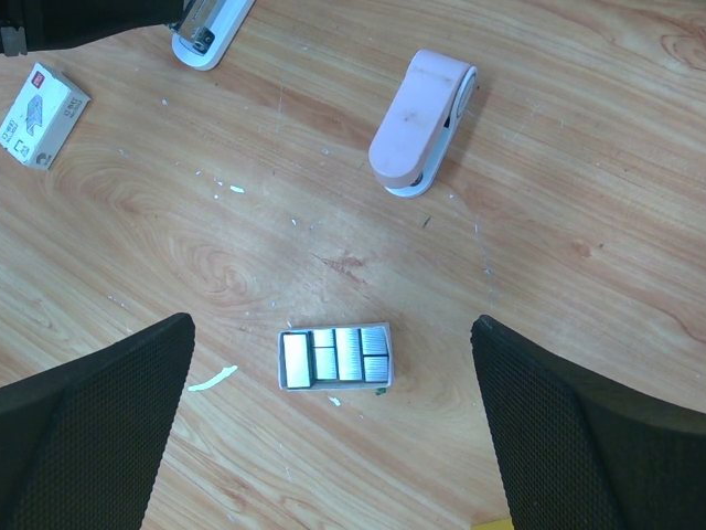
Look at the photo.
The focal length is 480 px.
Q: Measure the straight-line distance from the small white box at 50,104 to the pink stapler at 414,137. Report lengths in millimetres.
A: 219 millimetres.
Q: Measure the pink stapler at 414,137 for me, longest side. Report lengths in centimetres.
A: 6.3 centimetres.
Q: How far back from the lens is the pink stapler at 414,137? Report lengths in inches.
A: 7.8 inches.
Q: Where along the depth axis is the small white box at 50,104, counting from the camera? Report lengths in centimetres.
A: 27.4 centimetres.
